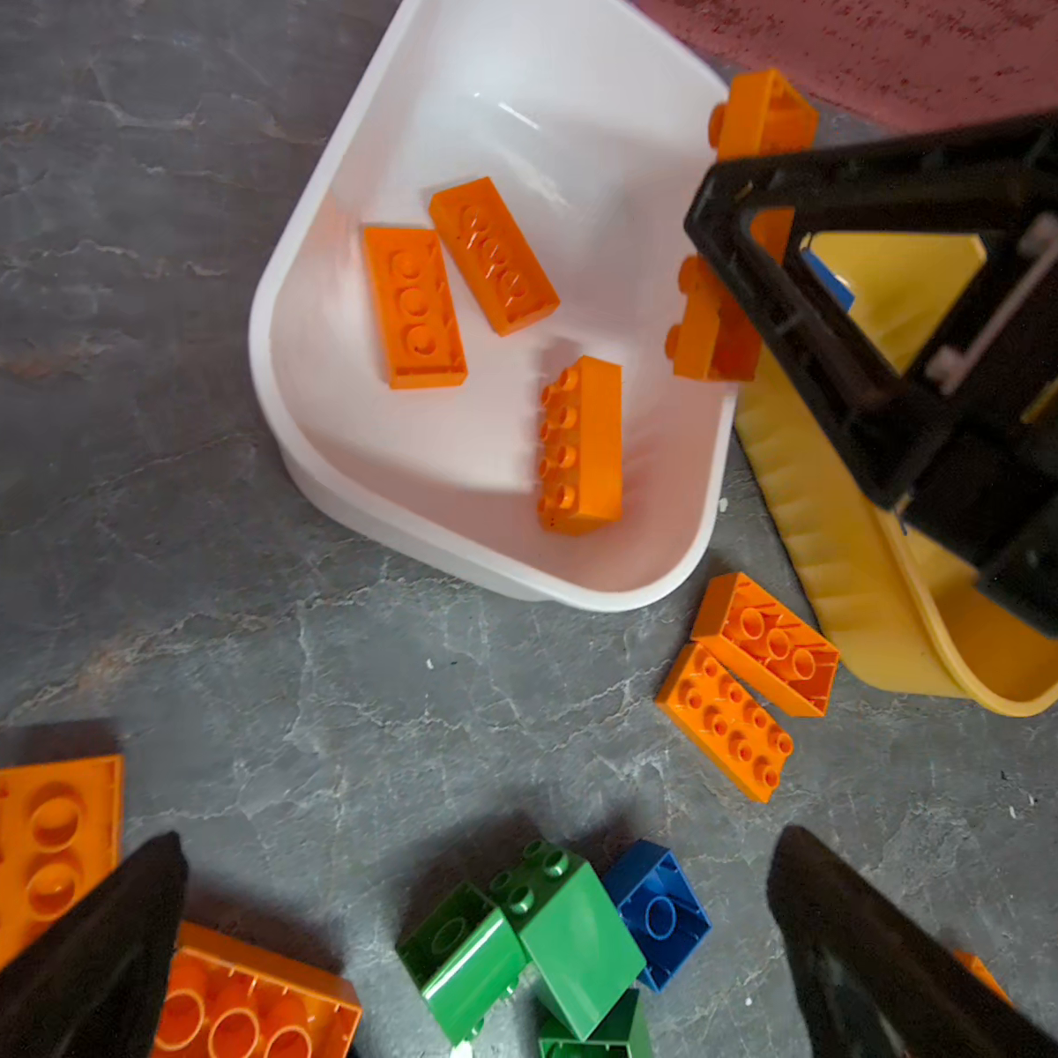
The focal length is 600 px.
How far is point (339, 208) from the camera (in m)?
0.209
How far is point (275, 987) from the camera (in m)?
0.174
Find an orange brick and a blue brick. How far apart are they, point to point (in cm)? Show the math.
Orange brick: pixel (487, 244), depth ≈ 26.2 cm
Blue brick: pixel (645, 883), depth ≈ 22.6 cm
Difference across the image ≈ 24.9 cm
Depth difference = 26.2 - 22.6 = 3.6 cm
Straight-line distance = √(difference across the image² + depth difference²) = √(24.9² + 3.6²) = 25.2 cm
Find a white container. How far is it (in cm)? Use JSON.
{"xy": [551, 97], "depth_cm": 29.0}
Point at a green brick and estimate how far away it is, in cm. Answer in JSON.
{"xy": [463, 957], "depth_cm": 18.1}
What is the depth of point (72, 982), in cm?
6.9
